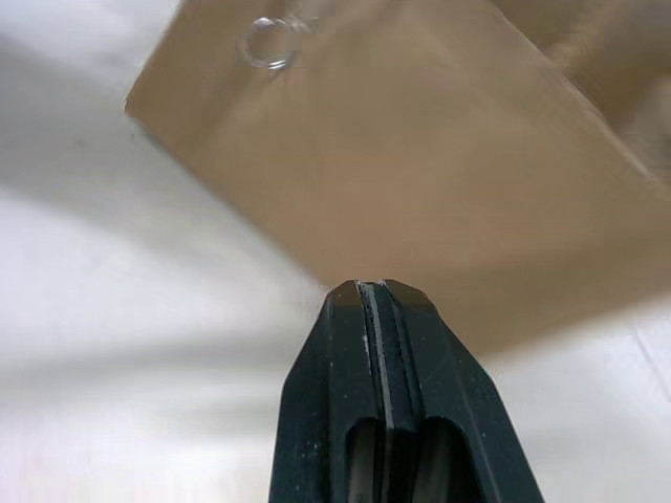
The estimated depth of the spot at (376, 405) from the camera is 2.3 inches.
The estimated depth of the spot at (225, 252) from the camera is 8.0 inches.
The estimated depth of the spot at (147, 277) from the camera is 7.3 inches.
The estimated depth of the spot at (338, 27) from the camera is 5.3 inches.
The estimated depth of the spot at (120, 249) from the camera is 7.4 inches.
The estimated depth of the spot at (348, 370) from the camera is 2.5 inches.
